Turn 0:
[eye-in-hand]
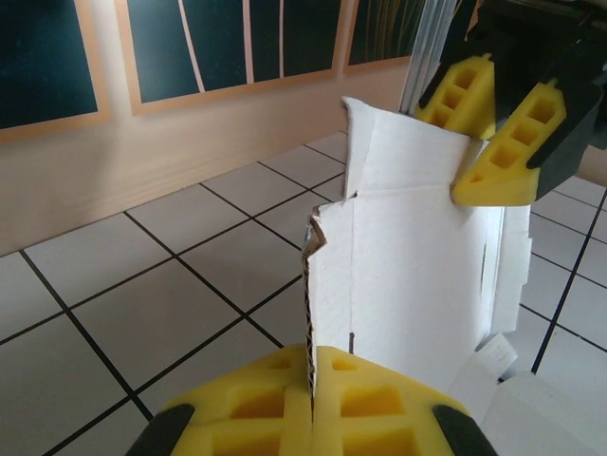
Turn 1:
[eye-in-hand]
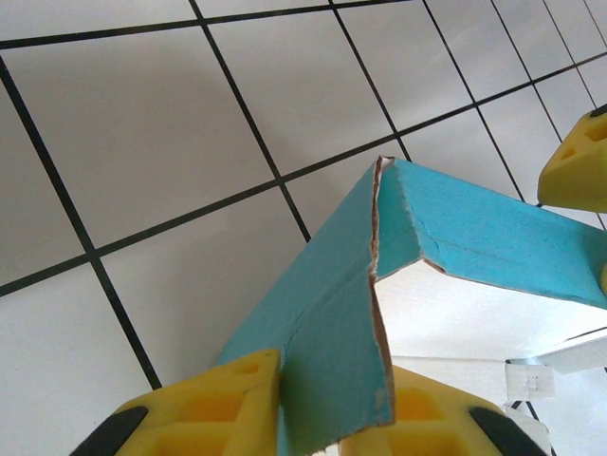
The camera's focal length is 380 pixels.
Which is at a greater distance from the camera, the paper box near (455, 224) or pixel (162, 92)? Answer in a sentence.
Depth comparison of the paper box near (455, 224) and pixel (162, 92): the farther is pixel (162, 92).

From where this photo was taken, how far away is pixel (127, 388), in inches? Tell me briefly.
The camera sees pixel (127, 388) at a depth of 6.1 inches.

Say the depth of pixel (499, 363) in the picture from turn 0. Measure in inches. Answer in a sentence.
Pixel (499, 363) in the picture from turn 0 sits 11.4 inches from the camera.

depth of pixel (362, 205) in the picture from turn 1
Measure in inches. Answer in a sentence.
The range from the camera to pixel (362, 205) in the picture from turn 1 is 3.2 inches.

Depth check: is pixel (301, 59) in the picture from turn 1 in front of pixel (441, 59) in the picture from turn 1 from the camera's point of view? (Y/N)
Y

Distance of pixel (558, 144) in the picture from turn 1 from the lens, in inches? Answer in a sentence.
Seen from the camera, pixel (558, 144) in the picture from turn 1 lies at a depth of 14.0 inches.

